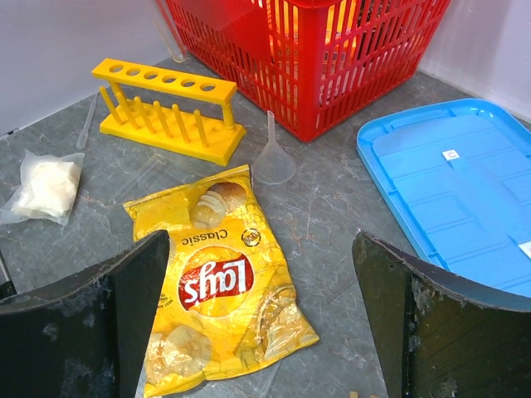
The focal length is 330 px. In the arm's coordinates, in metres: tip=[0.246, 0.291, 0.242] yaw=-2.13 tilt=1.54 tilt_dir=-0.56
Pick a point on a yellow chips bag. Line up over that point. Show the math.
Yellow chips bag: pixel (229, 318)
Spot straight below the gripper: (275, 351)
Gap right in the image ≈ -0.047 m
Gap up in the image ≈ 0.034 m
Image right, in the arm's axes = (cos(yaw), sin(yaw)) = (cos(-2.13), sin(-2.13)) = (-0.531, -0.848)
Image up, in the arm's axes = (-sin(yaw), cos(yaw)) = (0.848, -0.531)
Move = gap right · image right + gap up · image up = -0.047 · (-0.531, -0.848) + 0.034 · (0.848, -0.531) = (0.054, 0.022) m
Goal = tip + move = (0.246, 0.291) + (0.054, 0.022) = (0.300, 0.313) m
Length of the move = √(0.054² + 0.022²) = 0.058 m
Lined up before moving (within 0.02 m)? 0.058 ≥ 0.02, so no
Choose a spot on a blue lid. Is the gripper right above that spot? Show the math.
Blue lid: pixel (449, 163)
Spot straight below the gripper: (275, 351)
Gap right in the image ≈ 0.251 m
Gap up in the image ≈ 0.231 m
Image right, in the arm's axes = (cos(yaw), sin(yaw)) = (cos(-2.13), sin(-2.13)) = (-0.531, -0.848)
Image up, in the arm's axes = (-sin(yaw), cos(yaw)) = (0.848, -0.531)
Move = gap right · image right + gap up · image up = 0.251 · (-0.531, -0.848) + 0.231 · (0.848, -0.531) = (0.063, -0.336) m
Goal = tip + move = (0.246, 0.291) + (0.063, -0.336) = (0.309, -0.045) m
Length of the move = √(0.063² + (-0.336)²) = 0.342 m
Lined up (within 0.02 m)? 0.342 ≥ 0.02, so no
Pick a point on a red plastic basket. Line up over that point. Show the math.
Red plastic basket: pixel (312, 61)
Spot straight below the gripper: (275, 351)
Gap right in the image ≈ 0.056 m
Gap up in the image ≈ 0.261 m
Image right, in the arm's axes = (cos(yaw), sin(yaw)) = (cos(-2.13), sin(-2.13)) = (-0.531, -0.848)
Image up, in the arm's axes = (-sin(yaw), cos(yaw)) = (0.848, -0.531)
Move = gap right · image right + gap up · image up = 0.056 · (-0.531, -0.848) + 0.261 · (0.848, -0.531) = (0.192, -0.186) m
Goal = tip + move = (0.246, 0.291) + (0.192, -0.186) = (0.438, 0.105) m
Length of the move = √(0.192² + (-0.186)²) = 0.267 m
Lined up before moving (within 0.02 m)? 0.267 ≥ 0.02, so no
